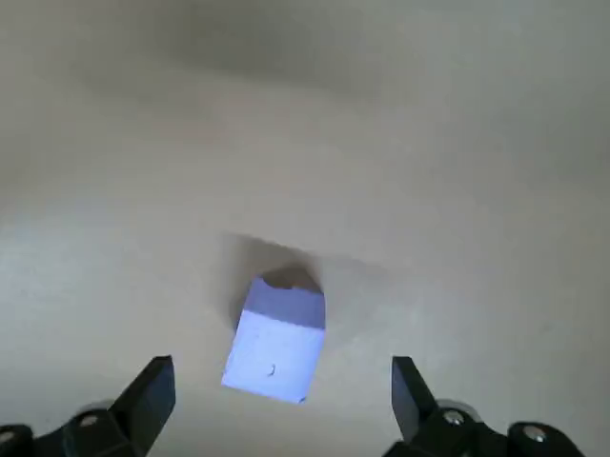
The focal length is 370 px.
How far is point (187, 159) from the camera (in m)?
0.276
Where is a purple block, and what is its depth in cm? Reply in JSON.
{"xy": [278, 340], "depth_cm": 23.2}
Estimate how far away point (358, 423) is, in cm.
33.0
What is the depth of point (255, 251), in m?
0.293
